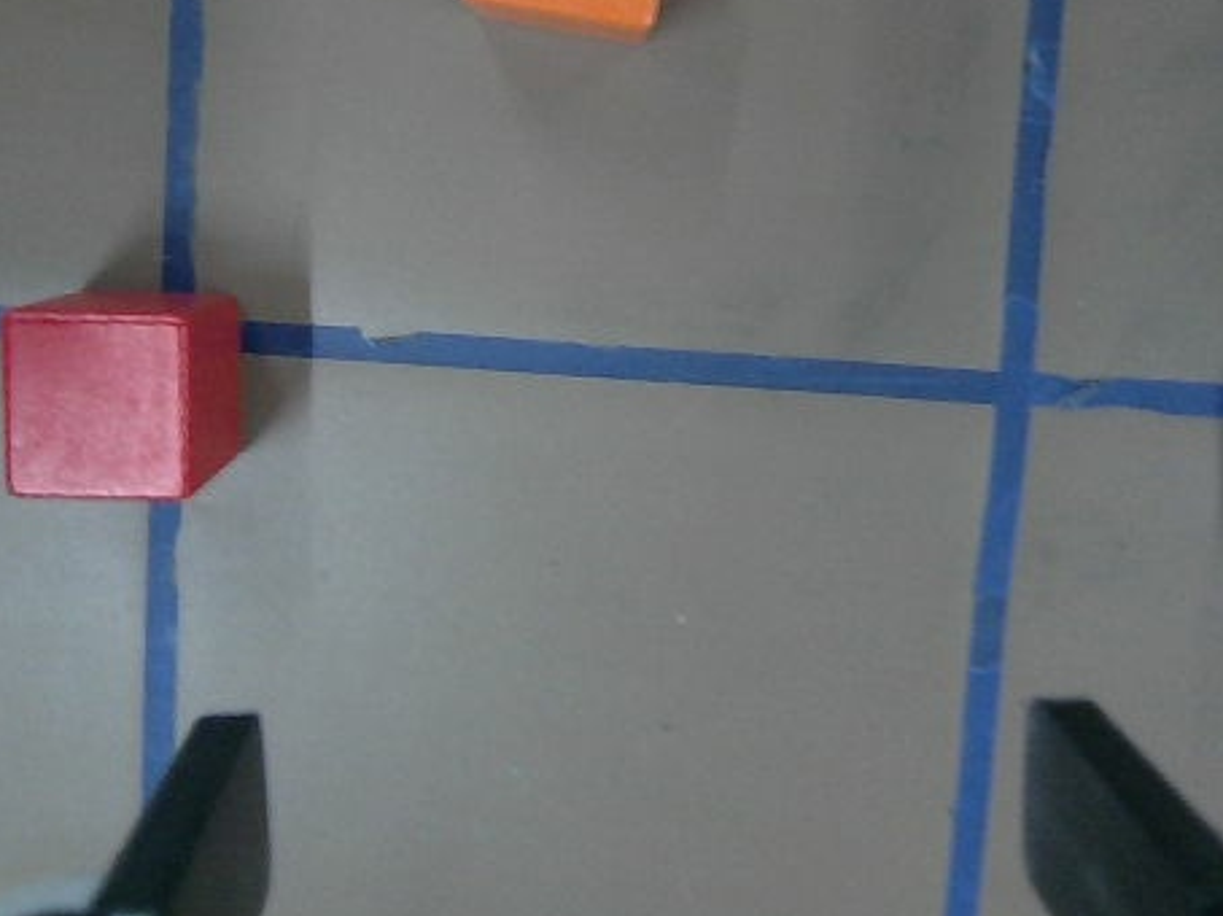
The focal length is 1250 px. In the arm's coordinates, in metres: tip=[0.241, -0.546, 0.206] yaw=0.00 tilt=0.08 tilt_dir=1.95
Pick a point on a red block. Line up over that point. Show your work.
Red block: pixel (122, 378)
Where the gripper would land: (608, 453)
Error right in the image ≈ -0.123 m
Error up in the image ≈ 0.030 m
Image right, in the arm's axes = (cos(yaw), sin(yaw)) = (cos(0.00), sin(0.00)) = (1.000, 0.000)
Image up, in the arm's axes = (-sin(yaw), cos(yaw)) = (0.000, 1.000)
Move = error right · image right + error up · image up = -0.123 · (1.000, 0.000) + 0.030 · (0.000, 1.000) = (-0.123, 0.030) m
Goal = tip + move = (0.241, -0.546) + (-0.123, 0.030) = (0.118, -0.516) m
Length of the move = √((-0.123)² + 0.030²) = 0.127 m
Lined up to begin with (within 0.02 m)? 0.127 ≥ 0.02, so no
